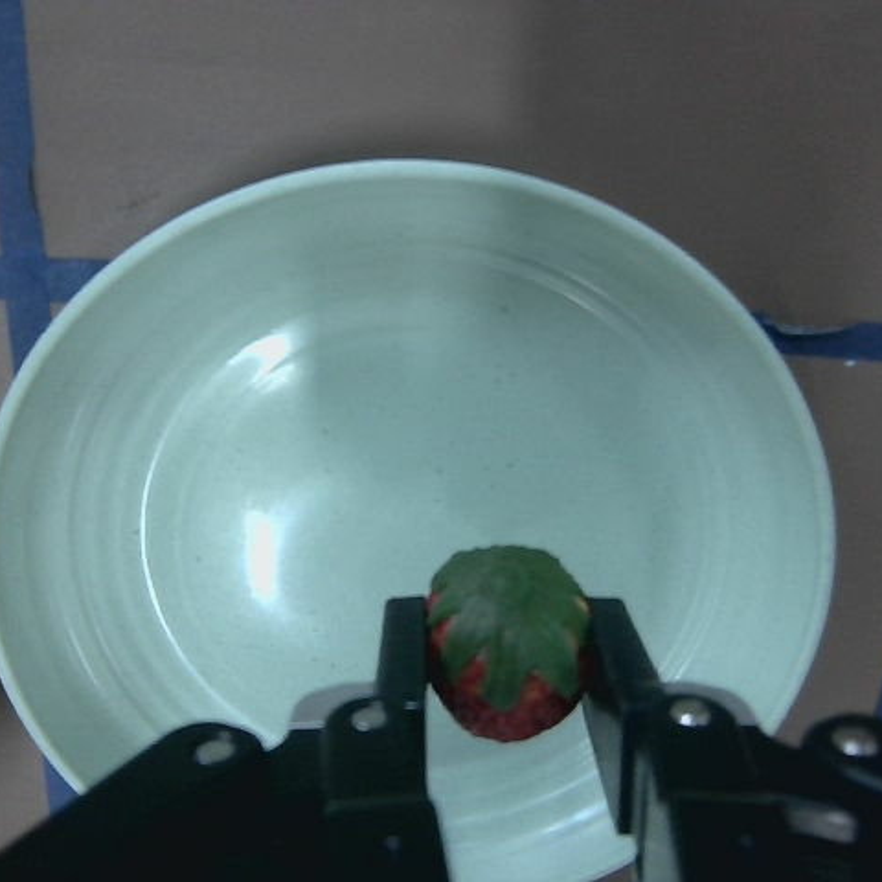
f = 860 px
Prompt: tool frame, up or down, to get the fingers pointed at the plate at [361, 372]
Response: up

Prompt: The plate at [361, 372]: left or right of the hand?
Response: left

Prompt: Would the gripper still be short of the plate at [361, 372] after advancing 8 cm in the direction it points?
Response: no

